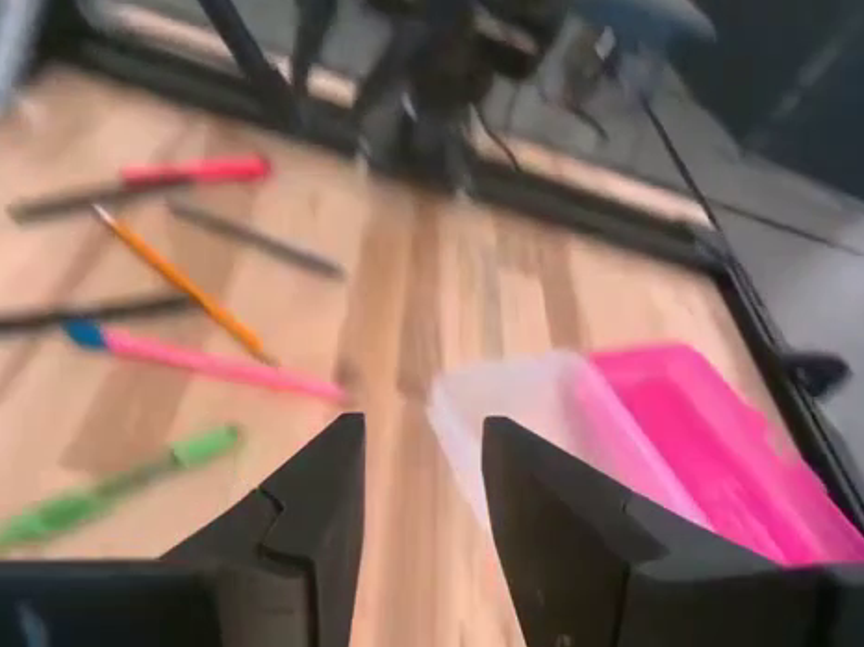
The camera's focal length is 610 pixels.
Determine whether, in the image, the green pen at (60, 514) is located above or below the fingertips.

below

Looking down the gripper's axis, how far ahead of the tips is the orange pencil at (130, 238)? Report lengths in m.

0.338 m

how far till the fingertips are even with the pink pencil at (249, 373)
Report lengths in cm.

25.8 cm

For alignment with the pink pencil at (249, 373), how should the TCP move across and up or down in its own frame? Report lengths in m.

left: 0.087 m, then down: 0.103 m

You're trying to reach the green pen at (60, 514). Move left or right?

left

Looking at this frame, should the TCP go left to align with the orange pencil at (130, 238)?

yes

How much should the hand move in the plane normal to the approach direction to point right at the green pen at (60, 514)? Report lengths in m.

left: 0.160 m, then down: 0.127 m

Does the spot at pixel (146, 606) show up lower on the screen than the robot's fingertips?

yes

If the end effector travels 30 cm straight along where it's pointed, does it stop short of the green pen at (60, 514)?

no

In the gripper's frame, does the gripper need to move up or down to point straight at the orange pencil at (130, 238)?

down

